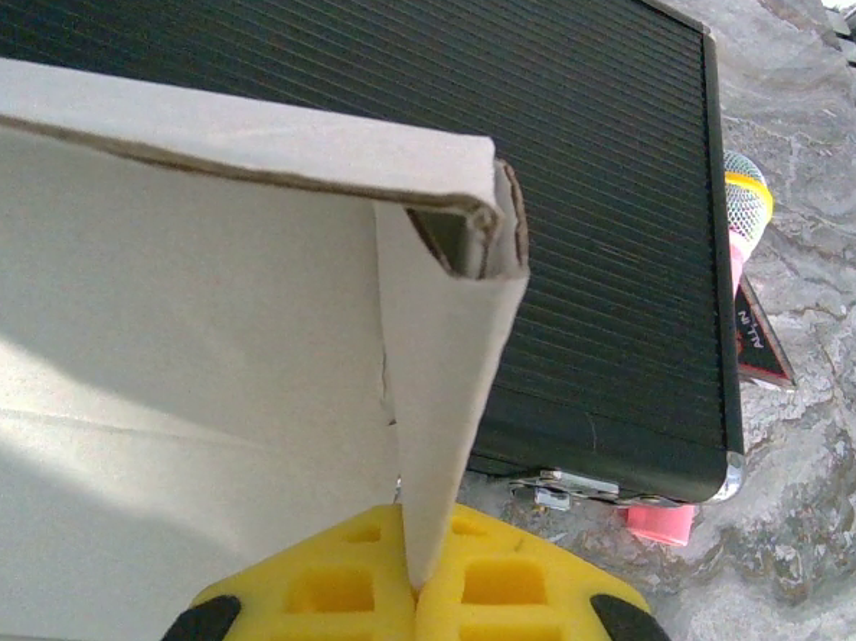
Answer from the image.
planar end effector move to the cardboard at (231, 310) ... Left by 4 cm, up by 2 cm.
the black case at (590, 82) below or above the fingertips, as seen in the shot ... Above.
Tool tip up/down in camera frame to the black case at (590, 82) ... Up.
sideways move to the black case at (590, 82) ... Right by 7 cm.
